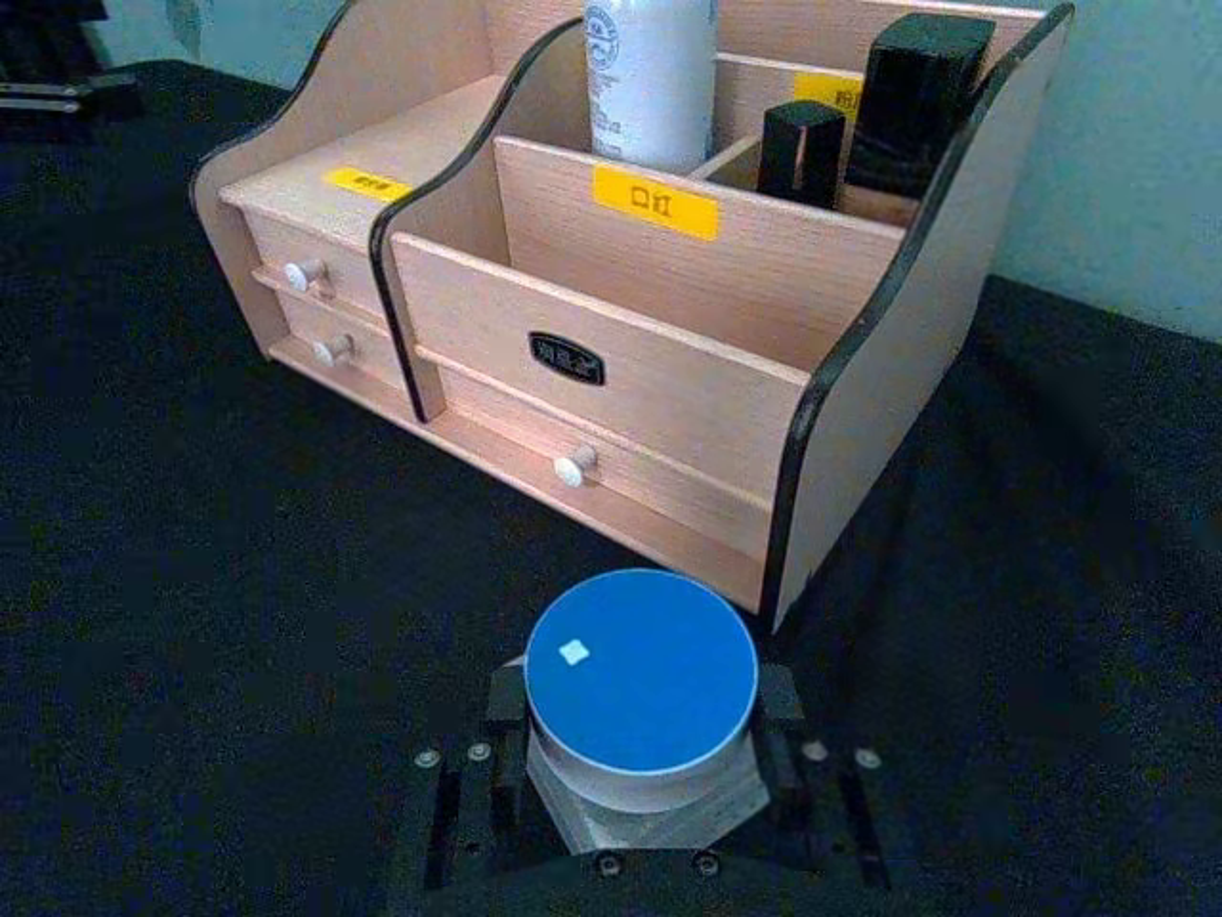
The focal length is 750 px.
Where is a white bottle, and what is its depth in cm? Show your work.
Location: (652, 48)
Endpoints: (590, 86), (713, 86)
Apparent span = 713 − 590 = 123 px
True span ≈ 4.1 cm
Depth = focal length × true span ÷ apparent span = 750 × 4.1 ÷ 123 = 25.0 cm
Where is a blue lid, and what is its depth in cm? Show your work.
Location: (642, 669)
Endpoints: (526, 672), (757, 672)
Apparent span = 757 − 526 = 231 px
True span ≈ 4.5 cm
Depth = focal length × true span ÷ apparent span = 750 × 4.5 ÷ 231 = 14.6 cm
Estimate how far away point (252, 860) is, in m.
0.200
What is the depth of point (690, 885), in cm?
9.9
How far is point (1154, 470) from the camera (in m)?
0.276
